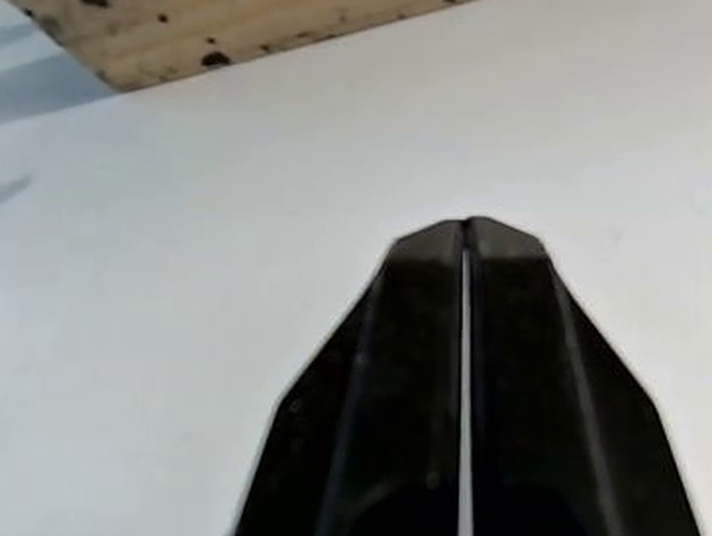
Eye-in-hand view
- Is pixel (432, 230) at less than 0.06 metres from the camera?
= nope
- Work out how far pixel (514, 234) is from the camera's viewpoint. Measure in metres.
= 0.082
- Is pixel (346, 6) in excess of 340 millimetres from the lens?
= nope
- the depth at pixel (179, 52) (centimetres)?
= 18.1
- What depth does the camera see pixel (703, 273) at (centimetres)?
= 10.4
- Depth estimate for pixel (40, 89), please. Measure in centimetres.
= 20.7
